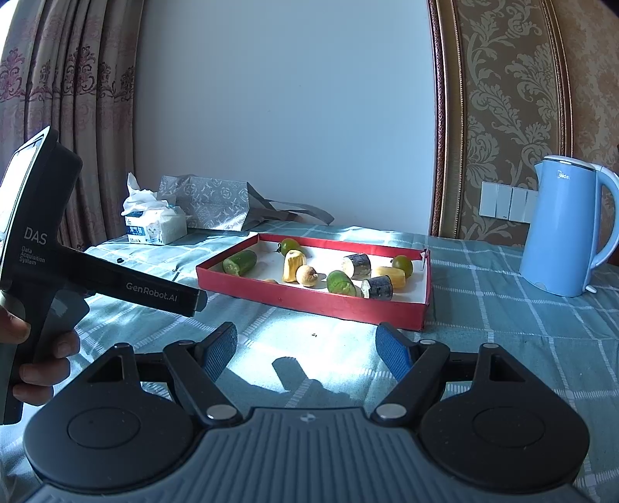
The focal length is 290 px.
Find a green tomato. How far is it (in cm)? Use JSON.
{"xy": [402, 262], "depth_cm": 41.4}
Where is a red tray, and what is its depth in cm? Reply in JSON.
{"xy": [405, 313], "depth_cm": 29.7}
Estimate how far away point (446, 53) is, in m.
0.534
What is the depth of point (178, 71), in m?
0.926
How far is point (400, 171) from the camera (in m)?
0.768
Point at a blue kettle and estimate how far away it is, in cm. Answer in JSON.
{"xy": [553, 228], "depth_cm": 35.4}
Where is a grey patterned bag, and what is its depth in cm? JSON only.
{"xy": [211, 203], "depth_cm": 67.1}
